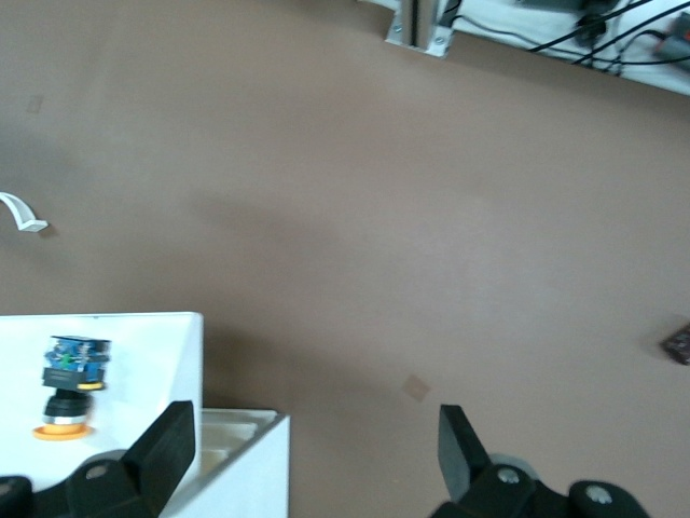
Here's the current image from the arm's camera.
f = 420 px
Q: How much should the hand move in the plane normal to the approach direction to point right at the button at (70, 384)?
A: 8.1 in to the left and 2.2 in down.
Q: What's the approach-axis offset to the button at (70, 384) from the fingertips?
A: Around 6.2 in.
